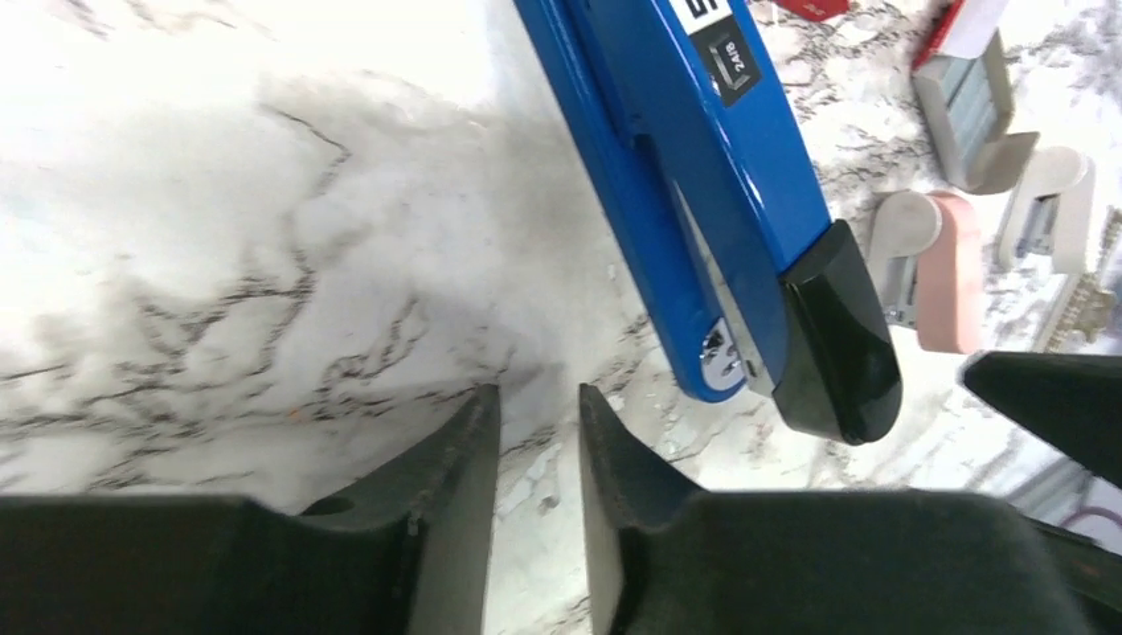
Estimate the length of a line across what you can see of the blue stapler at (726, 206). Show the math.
Physical size ~ 5.4 cm
Edges: (623, 251), (811, 170)
Size in the image = sqrt((811 - 623)**2 + (251 - 170)**2) = 205 px
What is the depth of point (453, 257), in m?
0.14
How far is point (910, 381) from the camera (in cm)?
30.6
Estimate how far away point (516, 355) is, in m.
0.16
